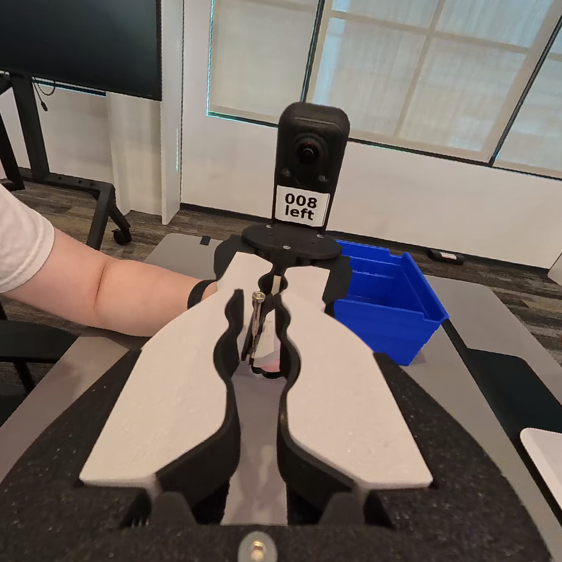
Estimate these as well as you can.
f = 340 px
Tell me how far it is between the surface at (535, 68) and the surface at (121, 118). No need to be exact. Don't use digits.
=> Two hundred ninety-two centimetres
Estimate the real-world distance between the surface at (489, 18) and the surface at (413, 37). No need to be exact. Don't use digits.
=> Forty-eight centimetres
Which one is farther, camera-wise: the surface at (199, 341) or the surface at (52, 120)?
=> The surface at (52, 120)
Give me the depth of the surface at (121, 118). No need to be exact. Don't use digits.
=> Two hundred forty-nine centimetres
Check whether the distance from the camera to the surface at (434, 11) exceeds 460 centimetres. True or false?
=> False
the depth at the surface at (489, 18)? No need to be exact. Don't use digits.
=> Two hundred fifty-seven centimetres
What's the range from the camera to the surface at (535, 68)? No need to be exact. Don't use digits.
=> Two hundred sixty-eight centimetres
